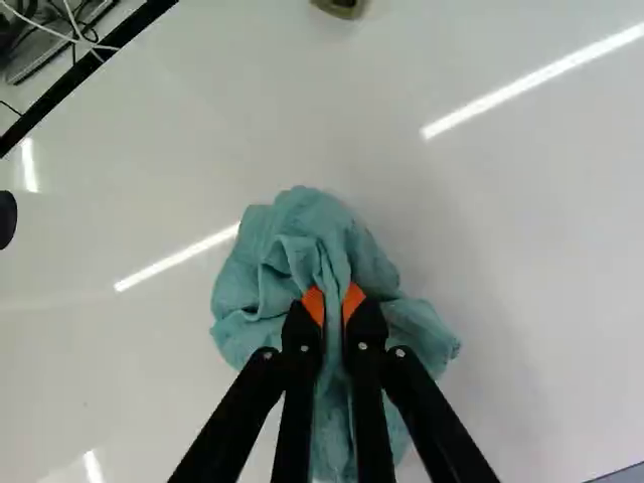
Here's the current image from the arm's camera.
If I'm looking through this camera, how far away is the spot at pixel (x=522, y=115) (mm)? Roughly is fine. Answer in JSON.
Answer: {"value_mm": 190}
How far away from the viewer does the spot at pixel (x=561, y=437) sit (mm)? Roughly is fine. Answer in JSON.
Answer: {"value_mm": 172}
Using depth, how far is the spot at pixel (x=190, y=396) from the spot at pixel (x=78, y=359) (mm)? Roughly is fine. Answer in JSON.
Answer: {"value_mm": 170}
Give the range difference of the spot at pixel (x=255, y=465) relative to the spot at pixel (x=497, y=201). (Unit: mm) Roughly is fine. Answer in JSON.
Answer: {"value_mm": 36}
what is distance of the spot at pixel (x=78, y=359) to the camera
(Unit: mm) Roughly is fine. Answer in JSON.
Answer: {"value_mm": 286}
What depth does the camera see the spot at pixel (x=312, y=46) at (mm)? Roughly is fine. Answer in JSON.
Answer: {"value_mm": 237}
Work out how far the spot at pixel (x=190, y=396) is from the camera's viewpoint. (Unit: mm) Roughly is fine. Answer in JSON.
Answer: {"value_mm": 247}
